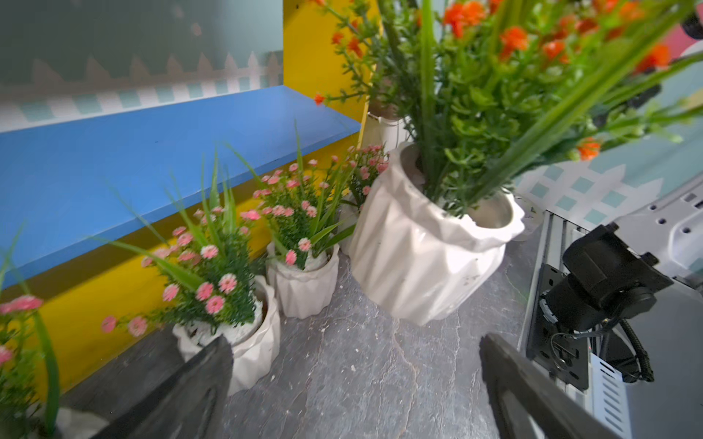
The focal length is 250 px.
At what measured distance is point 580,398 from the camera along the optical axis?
11.69 inches

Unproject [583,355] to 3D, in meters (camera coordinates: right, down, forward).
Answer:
(0.311, 0.182, 0.333)

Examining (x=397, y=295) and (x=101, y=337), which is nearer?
(x=397, y=295)

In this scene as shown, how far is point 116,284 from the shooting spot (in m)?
0.29

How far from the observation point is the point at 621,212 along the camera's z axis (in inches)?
20.61

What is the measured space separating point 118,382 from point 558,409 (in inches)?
13.68

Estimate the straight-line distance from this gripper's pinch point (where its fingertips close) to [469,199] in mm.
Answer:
78

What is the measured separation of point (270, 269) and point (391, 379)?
0.18 meters

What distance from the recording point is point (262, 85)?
685 mm

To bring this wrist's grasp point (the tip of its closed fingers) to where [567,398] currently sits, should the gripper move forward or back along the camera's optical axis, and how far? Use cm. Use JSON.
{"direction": "back", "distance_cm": 3.1}

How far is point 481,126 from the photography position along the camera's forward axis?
92mm

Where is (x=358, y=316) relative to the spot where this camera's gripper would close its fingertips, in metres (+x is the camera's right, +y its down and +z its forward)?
(0.005, 0.081, 0.236)

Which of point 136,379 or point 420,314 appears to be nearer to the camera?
point 420,314

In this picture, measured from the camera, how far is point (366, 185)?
303 millimetres

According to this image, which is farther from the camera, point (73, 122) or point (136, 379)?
point (73, 122)

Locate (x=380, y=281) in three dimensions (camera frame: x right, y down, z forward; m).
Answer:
(0.016, 0.040, 0.152)

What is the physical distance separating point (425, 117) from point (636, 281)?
346 millimetres

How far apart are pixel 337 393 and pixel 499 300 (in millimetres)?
285

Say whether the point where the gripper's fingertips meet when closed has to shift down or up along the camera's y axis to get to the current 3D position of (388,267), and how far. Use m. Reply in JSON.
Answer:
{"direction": "up", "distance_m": 0.020}

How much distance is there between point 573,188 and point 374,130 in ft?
1.54

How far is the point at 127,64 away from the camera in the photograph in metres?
0.45

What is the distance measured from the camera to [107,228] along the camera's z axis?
0.19 meters

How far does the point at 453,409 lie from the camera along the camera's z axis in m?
0.27

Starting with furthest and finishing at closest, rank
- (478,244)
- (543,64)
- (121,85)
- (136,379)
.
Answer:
1. (121,85)
2. (136,379)
3. (478,244)
4. (543,64)

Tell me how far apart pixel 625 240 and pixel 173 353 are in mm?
531

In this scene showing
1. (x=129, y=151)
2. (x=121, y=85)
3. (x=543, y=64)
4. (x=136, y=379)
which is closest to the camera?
(x=543, y=64)

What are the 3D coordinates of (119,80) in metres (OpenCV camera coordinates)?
(-0.432, -0.227, 0.449)
